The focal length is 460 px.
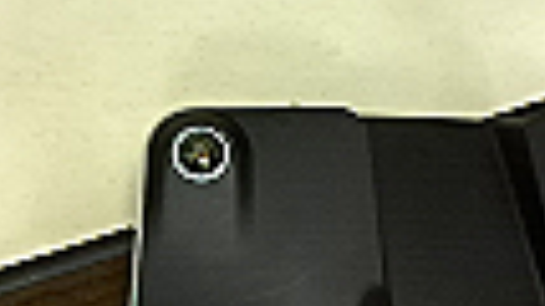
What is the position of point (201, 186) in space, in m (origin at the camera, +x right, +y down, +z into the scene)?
(-0.066, 0.031, 0.441)

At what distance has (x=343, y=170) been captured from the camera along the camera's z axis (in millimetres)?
462

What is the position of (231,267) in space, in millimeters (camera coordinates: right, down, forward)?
(-36, 103, 424)

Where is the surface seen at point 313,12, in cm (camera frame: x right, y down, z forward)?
(7.5, -25.6, 83.3)

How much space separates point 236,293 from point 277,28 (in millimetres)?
530

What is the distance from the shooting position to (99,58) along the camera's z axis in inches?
30.27

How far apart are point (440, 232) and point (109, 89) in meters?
0.554

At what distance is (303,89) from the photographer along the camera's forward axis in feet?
2.565

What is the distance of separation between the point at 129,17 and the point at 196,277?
20.94 inches

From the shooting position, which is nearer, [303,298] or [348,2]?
[303,298]

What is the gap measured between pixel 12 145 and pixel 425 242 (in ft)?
1.930

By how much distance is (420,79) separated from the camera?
32.90 inches

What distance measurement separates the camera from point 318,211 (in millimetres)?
446

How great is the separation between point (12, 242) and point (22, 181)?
0.282 ft

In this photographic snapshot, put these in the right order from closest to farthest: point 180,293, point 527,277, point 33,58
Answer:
point 180,293
point 527,277
point 33,58

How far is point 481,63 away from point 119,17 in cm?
65.2

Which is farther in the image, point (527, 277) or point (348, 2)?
point (348, 2)

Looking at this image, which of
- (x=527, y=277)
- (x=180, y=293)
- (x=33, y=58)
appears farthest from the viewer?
(x=33, y=58)

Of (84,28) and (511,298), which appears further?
(84,28)

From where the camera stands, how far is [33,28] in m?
0.781

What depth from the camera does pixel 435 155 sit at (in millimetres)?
523

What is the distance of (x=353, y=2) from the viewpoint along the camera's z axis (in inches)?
33.09

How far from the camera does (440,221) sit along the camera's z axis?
48.8 cm
